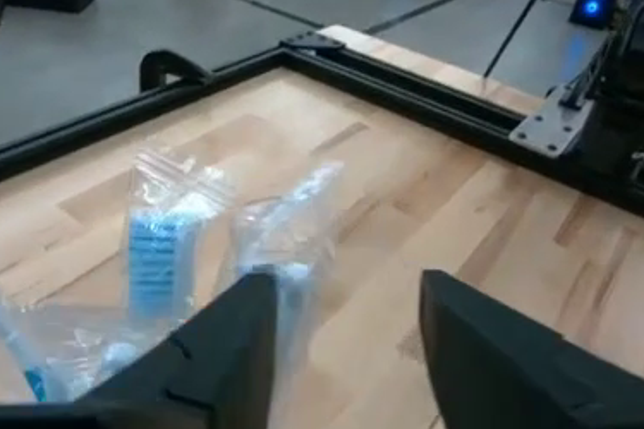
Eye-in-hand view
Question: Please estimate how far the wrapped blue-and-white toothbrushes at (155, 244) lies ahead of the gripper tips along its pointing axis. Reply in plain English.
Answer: The approach depth from the fingertips to the wrapped blue-and-white toothbrushes at (155, 244) is about 6.1 centimetres.

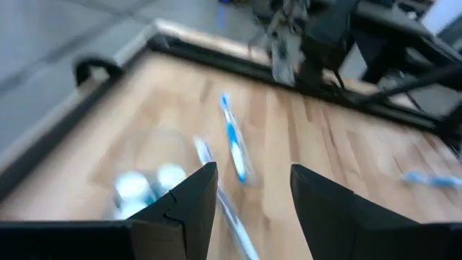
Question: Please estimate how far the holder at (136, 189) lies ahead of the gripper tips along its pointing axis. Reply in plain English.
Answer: The approach depth from the fingertips to the holder at (136, 189) is about 5.6 centimetres.

